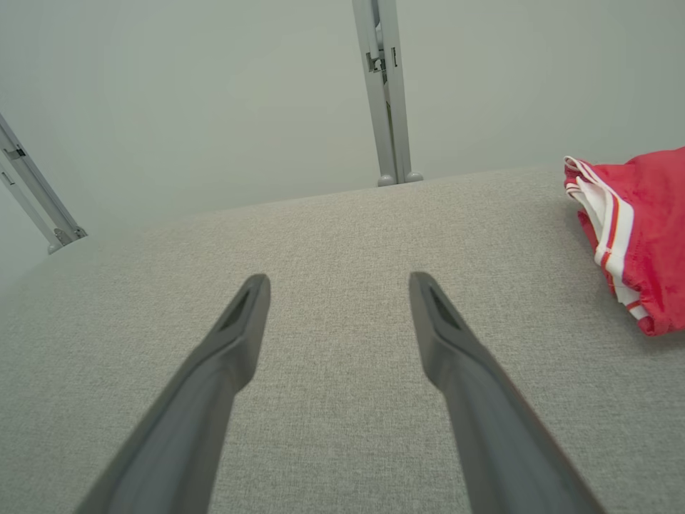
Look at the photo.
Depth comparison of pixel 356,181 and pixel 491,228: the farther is pixel 356,181.
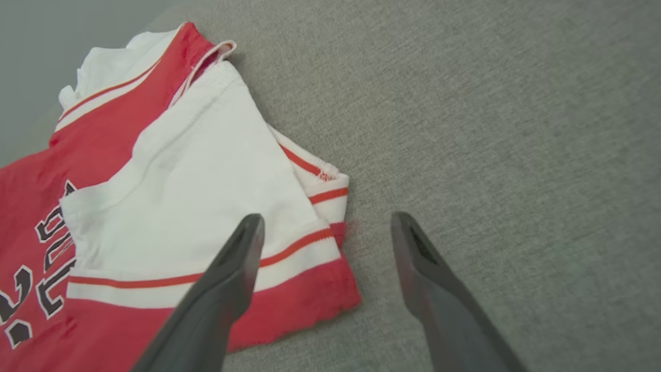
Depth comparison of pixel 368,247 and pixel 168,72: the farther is pixel 168,72.
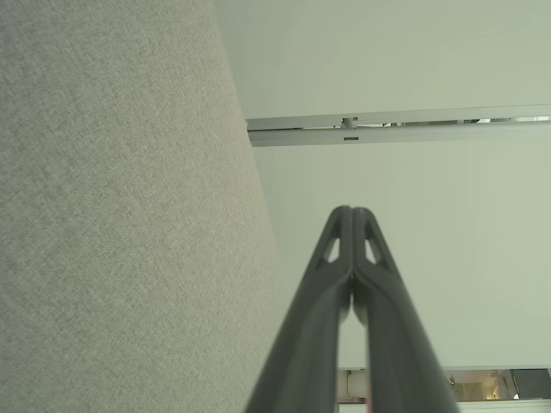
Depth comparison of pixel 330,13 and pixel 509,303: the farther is pixel 509,303.
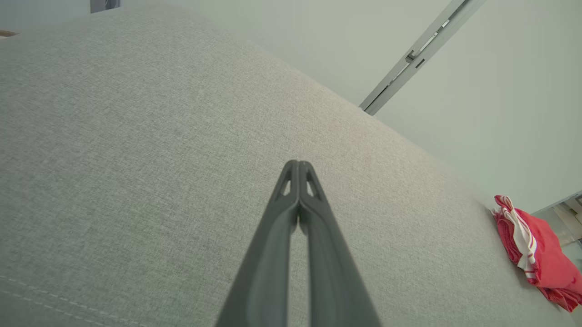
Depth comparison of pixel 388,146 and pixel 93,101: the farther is pixel 388,146.
